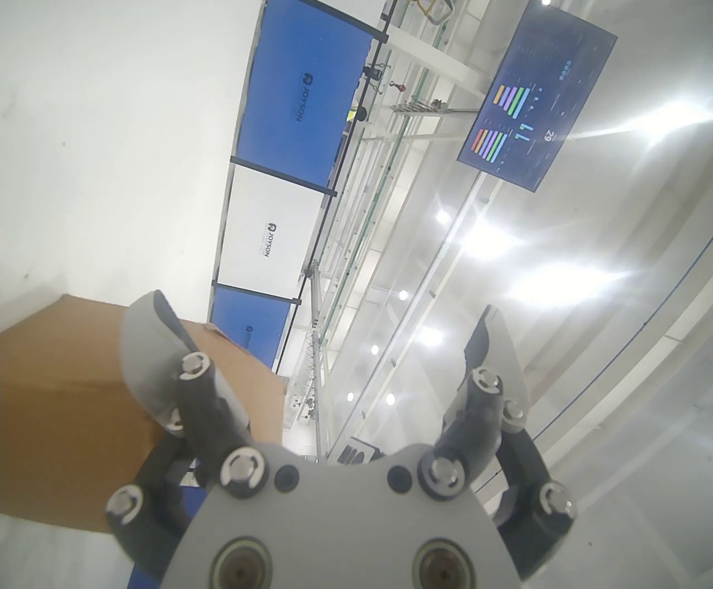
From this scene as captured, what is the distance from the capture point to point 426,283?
4.794m

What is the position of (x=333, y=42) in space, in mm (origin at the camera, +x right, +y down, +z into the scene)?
(-120, -2300, 2325)

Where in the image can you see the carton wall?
(62,401)

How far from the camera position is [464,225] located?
14.186 feet

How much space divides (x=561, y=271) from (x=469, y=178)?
191.8cm

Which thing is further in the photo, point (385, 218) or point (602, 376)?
point (385, 218)

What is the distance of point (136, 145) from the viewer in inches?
7.16

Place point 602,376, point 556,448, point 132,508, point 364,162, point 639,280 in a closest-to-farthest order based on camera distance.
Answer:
point 132,508, point 639,280, point 602,376, point 556,448, point 364,162

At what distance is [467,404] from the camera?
3.03 inches

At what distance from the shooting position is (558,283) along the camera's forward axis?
356.4 cm

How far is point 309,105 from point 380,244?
3.656 m

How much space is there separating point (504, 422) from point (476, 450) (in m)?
0.019

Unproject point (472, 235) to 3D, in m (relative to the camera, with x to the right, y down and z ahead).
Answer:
(1.995, -0.943, 4.203)

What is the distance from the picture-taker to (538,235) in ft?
11.704

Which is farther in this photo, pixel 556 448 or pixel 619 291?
pixel 556 448

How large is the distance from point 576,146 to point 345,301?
4653mm

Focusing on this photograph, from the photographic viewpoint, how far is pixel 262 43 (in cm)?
233.5

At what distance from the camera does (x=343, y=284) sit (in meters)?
6.039
